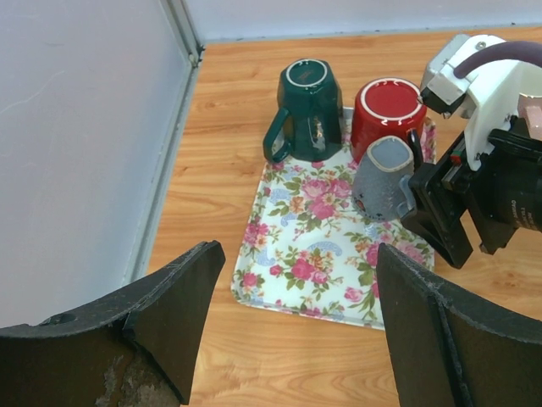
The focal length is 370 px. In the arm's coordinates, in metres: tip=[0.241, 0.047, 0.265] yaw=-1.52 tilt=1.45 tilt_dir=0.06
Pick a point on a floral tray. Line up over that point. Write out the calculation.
Floral tray: at (305, 275)
Going straight down, the gripper lands at: (324, 359)
Gap right in the image ≈ -0.019 m
Gap up in the image ≈ 0.089 m
Image right, in the arm's axes = (cos(yaw), sin(yaw)) = (cos(-1.52), sin(-1.52)) = (0.051, -0.999)
Image up, in the arm's axes = (-sin(yaw), cos(yaw)) = (0.999, 0.051)
Move = gap right · image right + gap up · image up = -0.019 · (0.051, -0.999) + 0.089 · (0.999, 0.051) = (0.088, 0.024) m
New position = tip + move = (0.241, 0.047) + (0.088, 0.024) = (0.329, 0.071) m
Distance to move = √(0.088² + 0.024²) = 0.091 m
Lined up to begin with (within 0.02 m)? 0.091 ≥ 0.02, so no
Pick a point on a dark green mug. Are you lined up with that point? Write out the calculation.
Dark green mug: at (305, 131)
Going straight down, the gripper lands at: (324, 359)
Gap right in the image ≈ -0.011 m
Gap up in the image ≈ 0.251 m
Image right, in the arm's axes = (cos(yaw), sin(yaw)) = (cos(-1.52), sin(-1.52)) = (0.051, -0.999)
Image up, in the arm's axes = (-sin(yaw), cos(yaw)) = (0.999, 0.051)
Move = gap right · image right + gap up · image up = -0.011 · (0.051, -0.999) + 0.251 · (0.999, 0.051) = (0.250, 0.024) m
New position = tip + move = (0.241, 0.047) + (0.250, 0.024) = (0.491, 0.071) m
Distance to move = √(0.250² + 0.024²) = 0.251 m
Lined up (within 0.02 m)? 0.251 ≥ 0.02, so no
